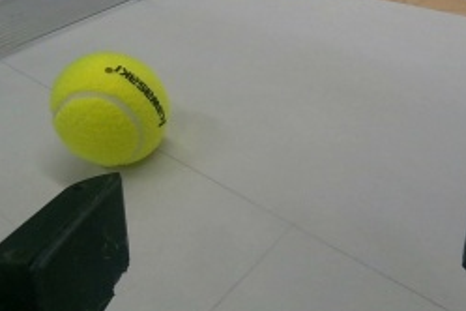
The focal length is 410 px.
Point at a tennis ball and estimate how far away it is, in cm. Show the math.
Pixel: (107, 103)
Opposite edges: (51, 109), (169, 109)
Size in pixels = 169 - 51 = 118 px
Physical size ~ 6.3 cm
Depth = focal length * physical size / size in pixels = 410 * 6.3 / 118 = 21.9 cm
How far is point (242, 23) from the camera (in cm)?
40.3
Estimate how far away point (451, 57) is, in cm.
32.8
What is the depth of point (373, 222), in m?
0.21
